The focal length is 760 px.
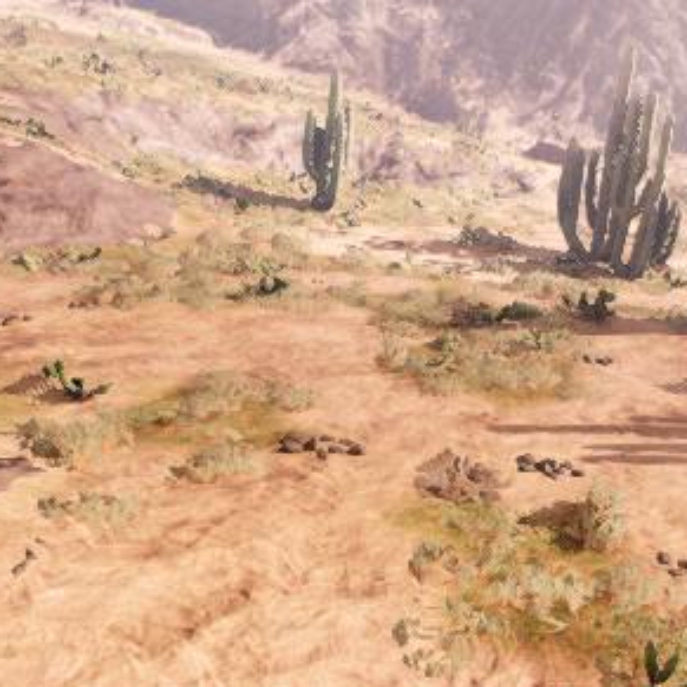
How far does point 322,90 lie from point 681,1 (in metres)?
26.3

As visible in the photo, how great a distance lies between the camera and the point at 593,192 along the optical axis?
2324 cm

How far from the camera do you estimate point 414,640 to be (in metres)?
4.58

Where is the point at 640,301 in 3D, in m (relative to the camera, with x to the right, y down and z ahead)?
(6.70, -0.90, 16.68)

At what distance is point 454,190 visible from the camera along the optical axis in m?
34.0

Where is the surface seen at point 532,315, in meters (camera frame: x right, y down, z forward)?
(3.61, -0.47, 14.29)

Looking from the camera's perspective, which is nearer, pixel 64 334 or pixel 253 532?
pixel 253 532

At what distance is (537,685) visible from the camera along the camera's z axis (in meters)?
4.19

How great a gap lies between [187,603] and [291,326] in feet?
26.2

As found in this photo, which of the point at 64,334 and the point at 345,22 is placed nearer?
the point at 64,334

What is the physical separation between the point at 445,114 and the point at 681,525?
47636 mm

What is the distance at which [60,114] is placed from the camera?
27616 millimetres

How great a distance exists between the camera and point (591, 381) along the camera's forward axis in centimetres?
1069

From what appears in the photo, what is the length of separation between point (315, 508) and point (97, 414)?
2.78 metres

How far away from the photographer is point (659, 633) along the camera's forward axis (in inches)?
181

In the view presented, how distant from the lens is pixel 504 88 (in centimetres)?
5342

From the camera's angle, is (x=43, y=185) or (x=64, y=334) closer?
(x=64, y=334)

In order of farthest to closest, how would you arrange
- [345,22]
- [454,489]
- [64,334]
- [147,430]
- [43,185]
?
1. [345,22]
2. [43,185]
3. [64,334]
4. [147,430]
5. [454,489]

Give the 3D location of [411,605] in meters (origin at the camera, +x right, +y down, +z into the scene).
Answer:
(0.47, 1.82, 4.98)

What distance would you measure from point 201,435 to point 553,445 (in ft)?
12.4

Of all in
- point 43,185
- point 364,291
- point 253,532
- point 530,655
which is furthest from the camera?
point 43,185

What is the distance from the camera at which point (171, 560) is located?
5.44 m

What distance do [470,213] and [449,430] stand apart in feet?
79.2
